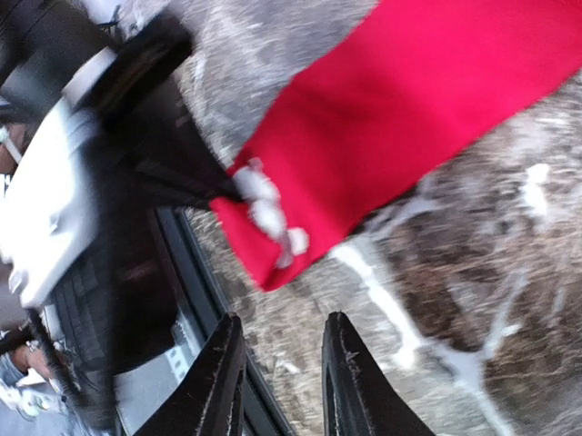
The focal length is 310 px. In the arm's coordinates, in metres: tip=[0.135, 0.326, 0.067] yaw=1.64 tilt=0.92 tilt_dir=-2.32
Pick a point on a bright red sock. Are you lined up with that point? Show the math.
Bright red sock: pixel (429, 73)
Going straight down, the gripper lands at: (379, 292)
Gap right in the picture ~ 0.028 m
Gap up in the picture ~ 0.085 m
Picture right, in the arm's axes = (cos(yaw), sin(yaw)) = (cos(1.64), sin(1.64)) = (-0.069, 0.998)
Picture up, in the arm's axes = (-sin(yaw), cos(yaw)) = (-0.998, -0.069)
Move = gap right * picture right + gap up * picture up = 0.028 * (-0.069, 0.998) + 0.085 * (-0.998, -0.069) = (-0.087, 0.022) m
New position = tip + move = (0.135, 0.326) + (-0.087, 0.022) = (0.048, 0.348) m
Distance to move = sqrt((-0.087)**2 + 0.022**2) = 0.090 m
Lined up (within 0.02 m)? 0.090 >= 0.02, so no
